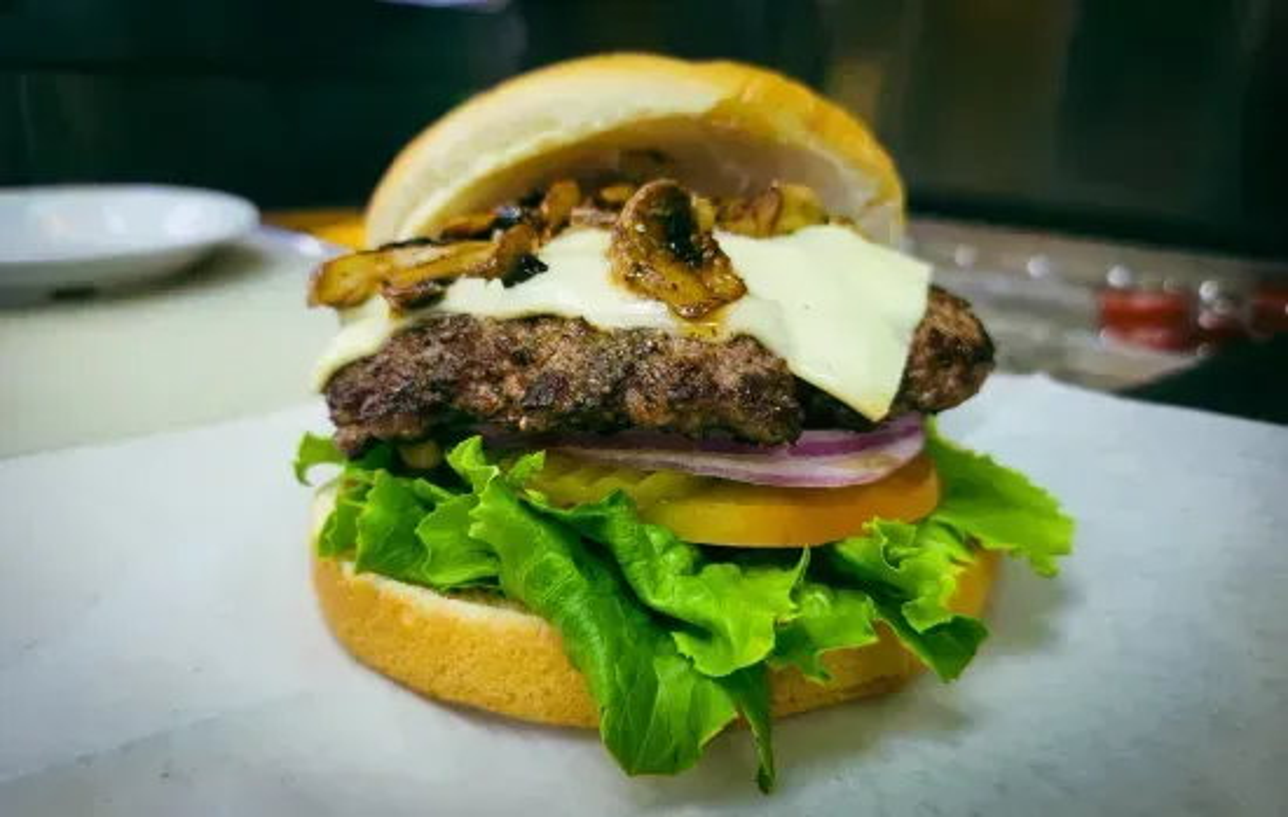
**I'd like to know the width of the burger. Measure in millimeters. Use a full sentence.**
The breadth of the burger is about 118 millimeters.

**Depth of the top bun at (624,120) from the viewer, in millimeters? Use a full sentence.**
Measured from the camera, the top bun at (624,120) is 311 millimeters away.

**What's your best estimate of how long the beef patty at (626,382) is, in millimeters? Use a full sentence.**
The object referred to as the beef patty at (626,382) is roughly 109 millimeters long.

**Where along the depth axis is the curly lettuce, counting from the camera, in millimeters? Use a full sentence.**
Measured from the camera, the curly lettuce is 265 millimeters away.

